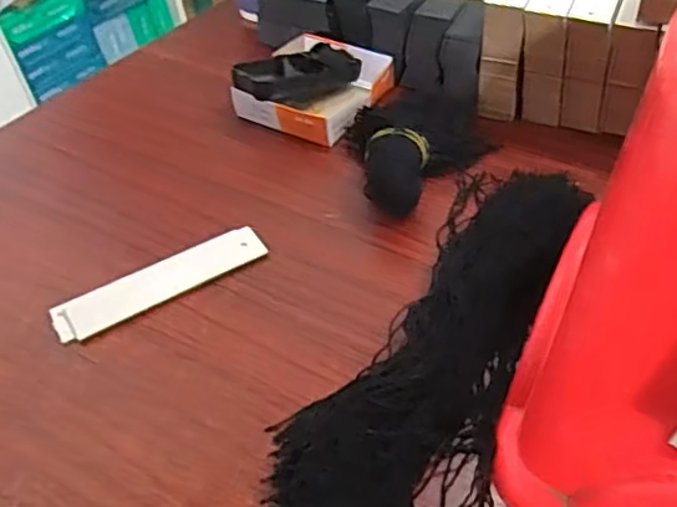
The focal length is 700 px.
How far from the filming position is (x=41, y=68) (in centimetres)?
156.6

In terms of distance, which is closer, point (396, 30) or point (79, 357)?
point (79, 357)

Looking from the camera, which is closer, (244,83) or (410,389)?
(410,389)

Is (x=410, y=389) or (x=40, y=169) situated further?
(x=40, y=169)

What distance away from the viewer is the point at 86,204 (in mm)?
541

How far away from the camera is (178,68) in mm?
735

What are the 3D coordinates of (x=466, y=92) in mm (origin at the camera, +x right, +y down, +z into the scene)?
(112, -141, 591)

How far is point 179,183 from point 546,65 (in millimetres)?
304

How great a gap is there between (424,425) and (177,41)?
535 millimetres

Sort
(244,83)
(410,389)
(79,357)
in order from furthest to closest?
(244,83) → (79,357) → (410,389)

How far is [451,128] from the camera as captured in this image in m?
0.540

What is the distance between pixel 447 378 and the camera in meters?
0.391

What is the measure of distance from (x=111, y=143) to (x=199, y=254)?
150 mm

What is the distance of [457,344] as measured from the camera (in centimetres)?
40.1

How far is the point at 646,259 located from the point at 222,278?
0.305m

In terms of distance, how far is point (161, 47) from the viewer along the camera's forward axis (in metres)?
0.735

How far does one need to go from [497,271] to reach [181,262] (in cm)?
21.5

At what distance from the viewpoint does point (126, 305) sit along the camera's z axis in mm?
478

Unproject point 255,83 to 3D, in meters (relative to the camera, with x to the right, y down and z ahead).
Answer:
(-0.065, -0.140, 0.577)

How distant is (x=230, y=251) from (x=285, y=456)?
165 mm

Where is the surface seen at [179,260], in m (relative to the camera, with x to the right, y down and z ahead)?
(-0.105, 0.003, 0.498)

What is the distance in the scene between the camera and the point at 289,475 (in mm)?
367

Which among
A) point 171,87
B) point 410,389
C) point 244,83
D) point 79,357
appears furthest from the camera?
point 171,87
